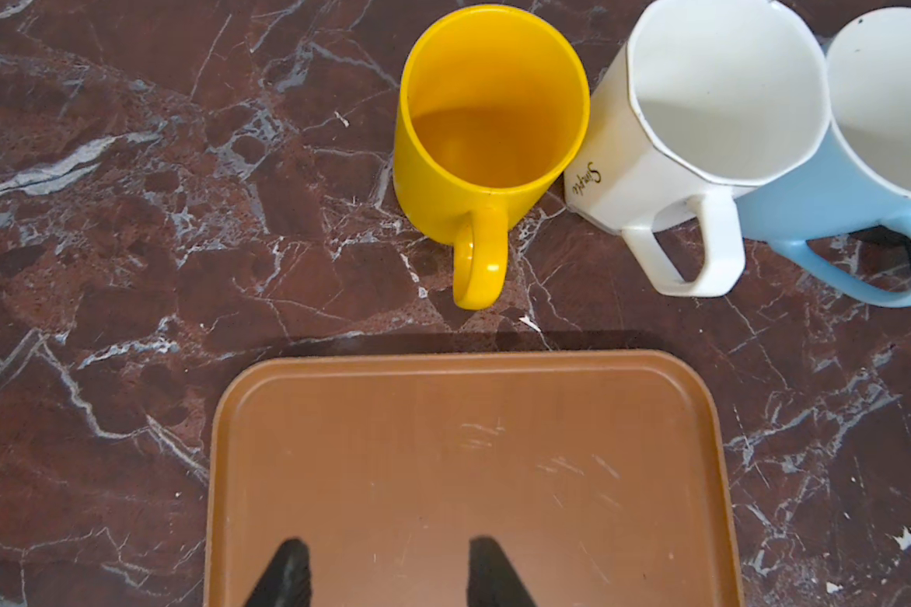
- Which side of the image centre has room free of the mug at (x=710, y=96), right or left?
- left
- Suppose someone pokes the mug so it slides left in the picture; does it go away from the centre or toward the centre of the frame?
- toward the centre
